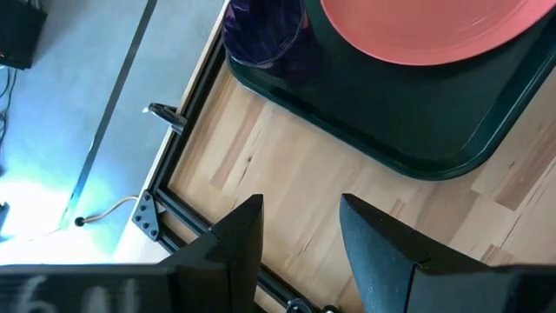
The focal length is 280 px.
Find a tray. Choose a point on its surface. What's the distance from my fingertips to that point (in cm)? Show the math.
Where the fingertips would meet: at (305, 208), depth ≈ 11.0 cm
Tray: at (427, 116), depth ≈ 31.5 cm
Forward = object depth − fingertip depth = 31.5 − 11.0 = 20.5 cm
Right of the fingertips ≈ 15.7 cm
Down from the fingertips ≈ -6.6 cm
Distance = √(forward² + right² + down²) = √(20.5² + 15.7² + (-6.6)²) = 26.7 cm
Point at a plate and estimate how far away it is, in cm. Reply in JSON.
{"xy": [408, 31], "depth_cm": 32.0}
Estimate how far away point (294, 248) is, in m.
0.375
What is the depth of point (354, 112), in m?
0.347
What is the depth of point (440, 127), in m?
0.310
